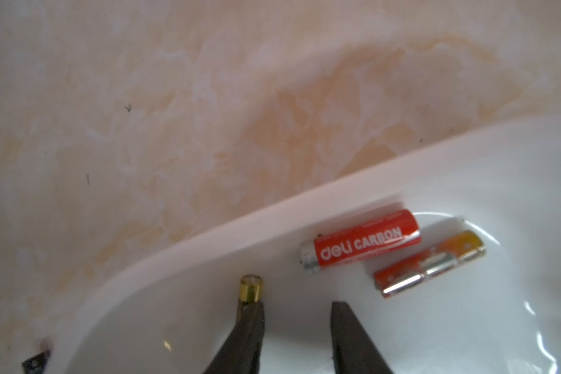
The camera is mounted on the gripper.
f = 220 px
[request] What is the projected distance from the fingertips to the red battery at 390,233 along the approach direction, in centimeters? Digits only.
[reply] 1.1
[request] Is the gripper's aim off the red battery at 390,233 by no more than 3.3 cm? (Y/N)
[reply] N
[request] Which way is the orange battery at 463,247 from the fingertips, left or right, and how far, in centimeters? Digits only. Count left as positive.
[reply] -7.0
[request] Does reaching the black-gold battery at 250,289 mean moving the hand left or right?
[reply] left
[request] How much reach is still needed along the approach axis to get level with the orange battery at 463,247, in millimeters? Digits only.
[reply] 9
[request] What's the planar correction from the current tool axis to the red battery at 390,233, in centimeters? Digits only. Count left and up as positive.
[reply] [-3.9, 3.3]
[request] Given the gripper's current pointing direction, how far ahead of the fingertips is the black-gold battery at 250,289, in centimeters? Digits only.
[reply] 1.2
